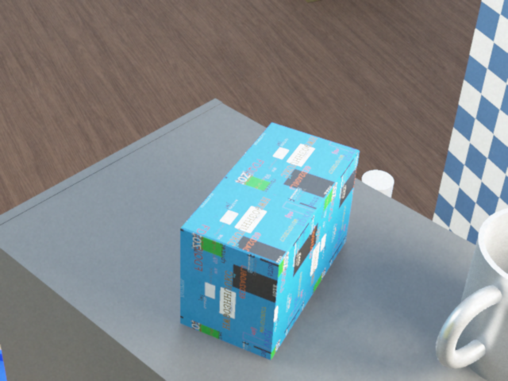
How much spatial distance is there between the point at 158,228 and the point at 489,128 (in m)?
0.693

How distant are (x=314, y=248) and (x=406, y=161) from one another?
181.8cm

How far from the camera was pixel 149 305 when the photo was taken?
57.0cm

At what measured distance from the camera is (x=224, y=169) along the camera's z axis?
67.9cm

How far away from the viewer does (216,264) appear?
515mm

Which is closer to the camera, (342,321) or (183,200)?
(342,321)

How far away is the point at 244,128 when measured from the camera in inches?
28.34

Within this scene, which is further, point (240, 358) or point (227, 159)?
point (227, 159)

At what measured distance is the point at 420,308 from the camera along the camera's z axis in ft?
1.901

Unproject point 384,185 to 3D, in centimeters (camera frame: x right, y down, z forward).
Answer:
(12.4, -0.5, 89.1)

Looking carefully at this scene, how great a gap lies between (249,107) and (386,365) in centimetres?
197.2

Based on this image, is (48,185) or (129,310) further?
(48,185)

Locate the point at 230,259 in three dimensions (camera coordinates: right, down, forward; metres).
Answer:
(-0.013, 0.038, 0.508)

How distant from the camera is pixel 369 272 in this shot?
1.976 ft

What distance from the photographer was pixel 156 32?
9.095ft

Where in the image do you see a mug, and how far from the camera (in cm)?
[489, 297], 49.4 cm

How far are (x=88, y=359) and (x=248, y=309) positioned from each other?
12.5 centimetres

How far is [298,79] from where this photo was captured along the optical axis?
2.605m
